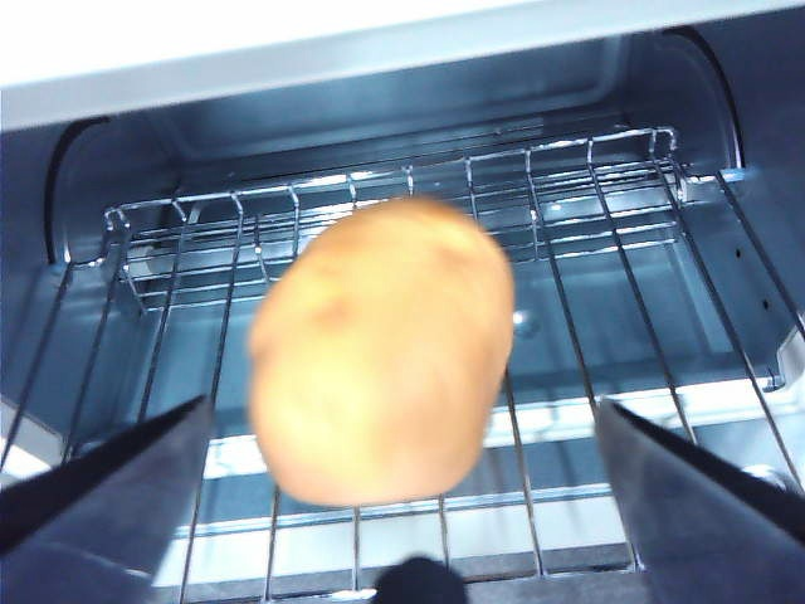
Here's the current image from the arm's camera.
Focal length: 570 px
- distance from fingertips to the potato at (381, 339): 2.2 cm
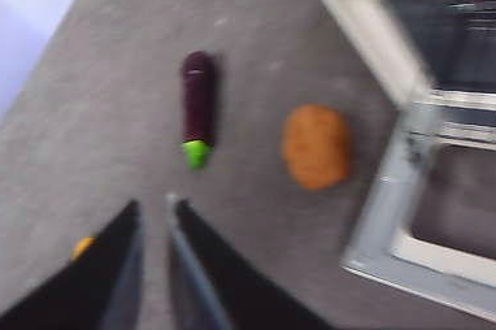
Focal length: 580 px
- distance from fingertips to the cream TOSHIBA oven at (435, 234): 42.4 cm
